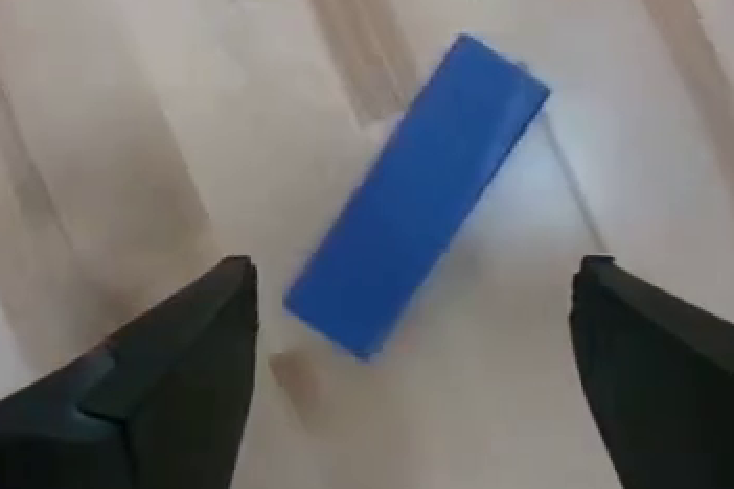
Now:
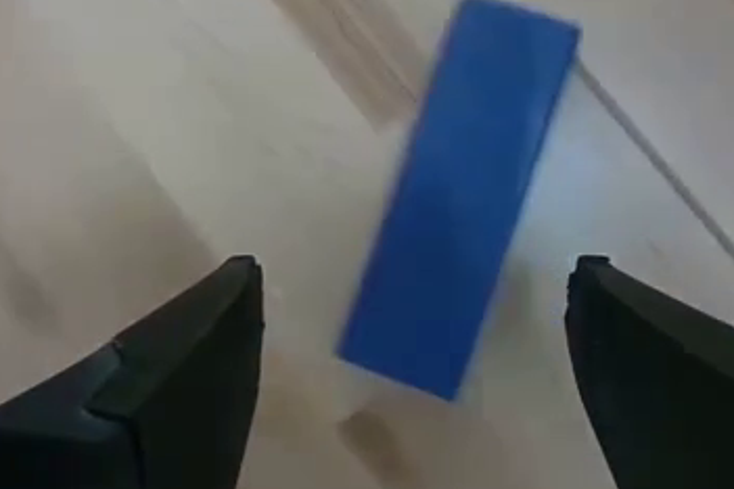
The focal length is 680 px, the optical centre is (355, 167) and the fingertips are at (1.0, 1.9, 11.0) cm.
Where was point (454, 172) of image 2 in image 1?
[416, 178]
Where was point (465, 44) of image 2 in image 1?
[450, 77]
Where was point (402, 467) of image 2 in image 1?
[317, 403]
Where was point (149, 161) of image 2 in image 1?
[160, 96]
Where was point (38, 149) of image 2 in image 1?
[67, 59]
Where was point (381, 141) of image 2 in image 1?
[362, 134]
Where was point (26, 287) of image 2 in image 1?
[33, 179]
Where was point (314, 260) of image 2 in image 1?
[282, 213]
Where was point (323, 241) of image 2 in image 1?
[293, 197]
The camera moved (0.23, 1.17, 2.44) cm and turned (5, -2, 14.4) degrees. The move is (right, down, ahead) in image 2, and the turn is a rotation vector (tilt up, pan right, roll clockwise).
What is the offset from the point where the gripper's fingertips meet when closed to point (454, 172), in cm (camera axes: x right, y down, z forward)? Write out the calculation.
Same point in image 1: (416, 178)
Lens distortion: small
With the camera's turn undone = (416, 178) rotated by (-5, 2, -14.4) degrees = (448, 218)
Disparity in y = 218 - 172 = 46 px
Pixels from centre = 218 - 167 = 51 px
Depth = (focal length * move down - pixels from centre * move ahead) / disparity = (680 * 1.17 - 51 * 2.44) / 46 = (795.6 - 124.44) / 46 = 671.16 / 46 = 14.6 cm
Right of the camera = (x - centre x) * depth / focal length = (454 - 355) * 14.6 / 680 = 2.1 cm
Down from the camera = (y - centre y) * depth / focal length = (172 - 167) * 14.6 / 680 = 0.1 cm
From the fingertips = (right, down, depth) - fingertips = (2.1, 0.1, 14.6) - (1.0, 1.9, 11.0) = (1.1, -1.8, 3.6) cm
Between the fingers? no
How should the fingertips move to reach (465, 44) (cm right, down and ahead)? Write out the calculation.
Same point in image 1: (450, 77)
Lens distortion: small
With the camera's turn undone = (450, 77) rotated by (-5, 2, -14.4) degrees = (455, 112)
Disparity in y = 112 - 44 = 68 px
Pixels from centre = 112 - 167 = -55 px
Depth = (focal length * move down - pixels from centre * move ahead) / disparity = (680 * 1.17 - (-55) * 2.44) / 68 = (795.6 - (-134.2)) / 68 = 929.8 / 68 = 13.7 cm
Right of the camera = (x - centre x) * depth / focal length = (465 - 355) * 13.7 / 680 = 2.2 cm
Down from the camera = (y - centre y) * depth / focal length = (44 - 167) * 13.7 / 680 = -2.5 cm
From the fingertips = (right, down, depth) - fingertips = (2.2, -2.5, 13.7) - (1.0, 1.9, 11.0) = (1.2, -4.4, 2.7) cm
Between the fingers? no
